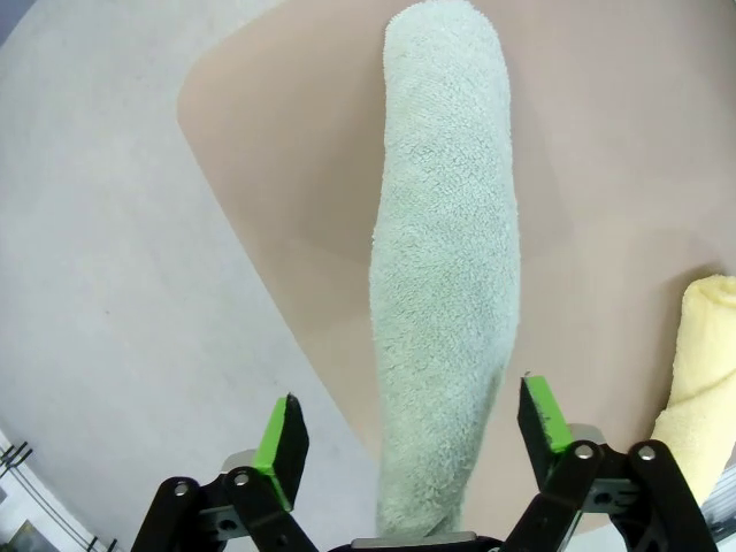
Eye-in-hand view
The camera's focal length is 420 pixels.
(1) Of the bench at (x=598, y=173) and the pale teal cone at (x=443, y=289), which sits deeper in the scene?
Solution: The bench.
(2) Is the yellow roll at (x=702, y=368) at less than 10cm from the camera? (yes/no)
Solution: No.
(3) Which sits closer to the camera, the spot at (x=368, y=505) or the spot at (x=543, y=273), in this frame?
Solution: The spot at (x=543, y=273).
